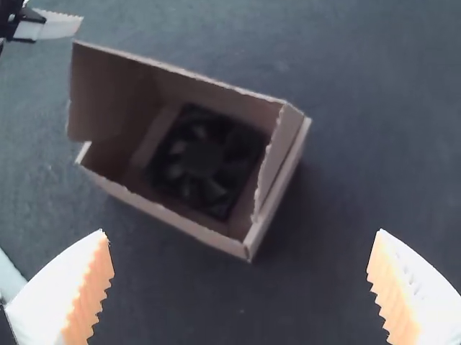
To grasp the fan, the gripper must open about 9.5 cm.
